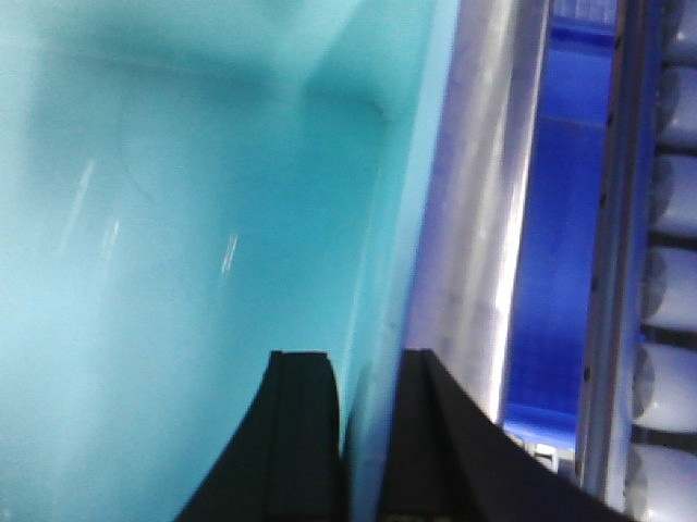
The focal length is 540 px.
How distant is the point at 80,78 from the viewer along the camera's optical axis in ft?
0.683

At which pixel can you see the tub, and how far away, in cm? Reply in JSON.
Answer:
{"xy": [196, 218], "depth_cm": 20.7}

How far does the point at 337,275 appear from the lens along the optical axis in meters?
0.216

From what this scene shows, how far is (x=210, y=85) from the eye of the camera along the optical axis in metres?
0.209

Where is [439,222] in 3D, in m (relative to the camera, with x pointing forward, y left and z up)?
(0.234, -0.040, 0.009)

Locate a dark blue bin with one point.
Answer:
[555, 218]

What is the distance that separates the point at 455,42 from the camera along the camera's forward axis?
242mm

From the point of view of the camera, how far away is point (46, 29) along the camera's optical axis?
0.649ft

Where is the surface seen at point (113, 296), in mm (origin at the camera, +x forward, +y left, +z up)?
(203, 88, -20)

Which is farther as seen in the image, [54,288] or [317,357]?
[54,288]

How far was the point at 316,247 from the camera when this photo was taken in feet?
0.703

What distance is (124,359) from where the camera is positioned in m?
0.200

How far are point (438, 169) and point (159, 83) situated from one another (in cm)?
12.0

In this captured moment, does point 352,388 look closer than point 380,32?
Yes

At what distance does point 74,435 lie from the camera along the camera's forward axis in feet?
0.643

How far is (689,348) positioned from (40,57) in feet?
0.865

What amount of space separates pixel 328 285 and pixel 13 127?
5.36 inches

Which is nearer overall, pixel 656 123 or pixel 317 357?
pixel 317 357

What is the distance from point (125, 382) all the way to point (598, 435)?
173 mm
